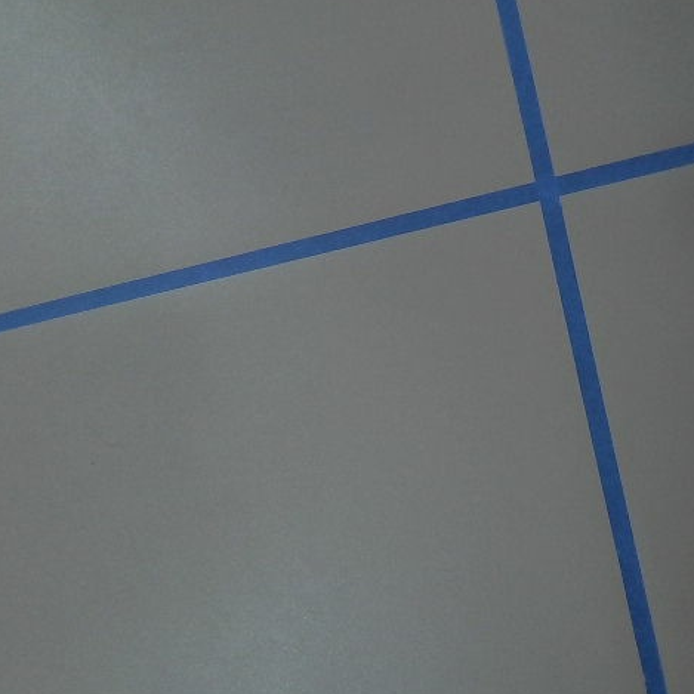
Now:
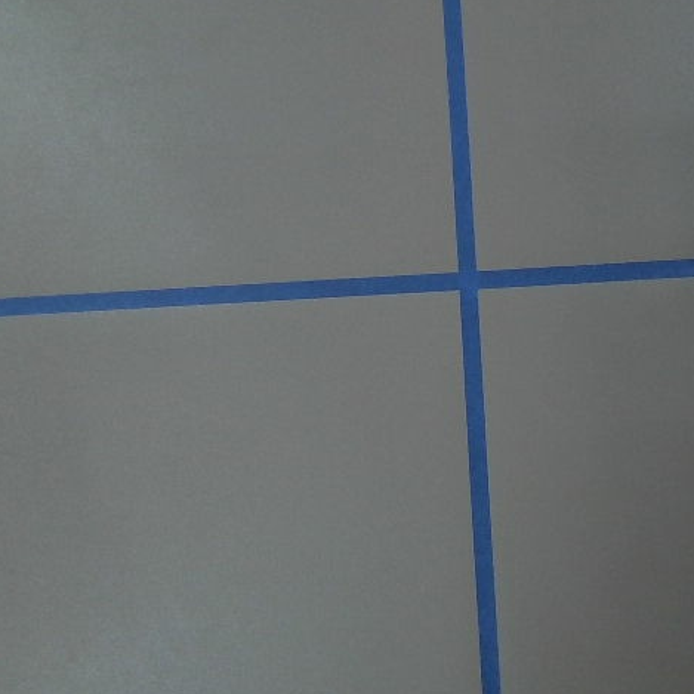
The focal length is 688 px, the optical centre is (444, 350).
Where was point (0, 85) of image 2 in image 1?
[38, 77]
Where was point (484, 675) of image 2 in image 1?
[630, 596]
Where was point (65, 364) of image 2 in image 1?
[155, 347]
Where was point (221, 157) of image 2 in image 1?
[268, 107]
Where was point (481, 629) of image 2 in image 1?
[619, 550]
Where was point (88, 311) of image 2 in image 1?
[166, 291]
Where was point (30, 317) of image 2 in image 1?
[112, 306]
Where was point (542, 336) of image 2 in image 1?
[637, 234]
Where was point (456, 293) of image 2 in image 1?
[537, 205]
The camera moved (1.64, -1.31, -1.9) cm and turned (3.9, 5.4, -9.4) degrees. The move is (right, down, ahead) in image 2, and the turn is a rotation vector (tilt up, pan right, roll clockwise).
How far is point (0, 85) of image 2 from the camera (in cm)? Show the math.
In image 1: (38, 77)
Lens distortion: small
Corrected for the turn = (38, 77) rotated by (-3.9, -5.4, 9.4) degrees = (8, 46)
Shift in y = 46 - 85 = -39 px
Pixels from centre = 46 - 350 = -304 px
Depth = (focal length · move down - pixels from centre · move ahead) / shift = (688 · (-1.31) - (-304) · (-1.9)) / (-39) = (-901.28 - 577.6) / (-39) = -1478.88 / (-39) = 37.9 cm
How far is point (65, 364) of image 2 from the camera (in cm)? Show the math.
In image 1: (155, 347)
Lens distortion: small
Corrected for the turn = (155, 347) rotated by (-3.9, -5.4, 9.4) degrees = (76, 340)
Shift in y = 340 - 364 = -24 px
Pixels from centre = 340 - 350 = -10 px
Depth = (focal length · move down - pixels from centre · move ahead) / shift = (688 · (-1.31) - (-10) · (-1.9)) / (-24) = (-901.28 - 19) / (-24) = -920.28 / (-24) = 38.3 cm
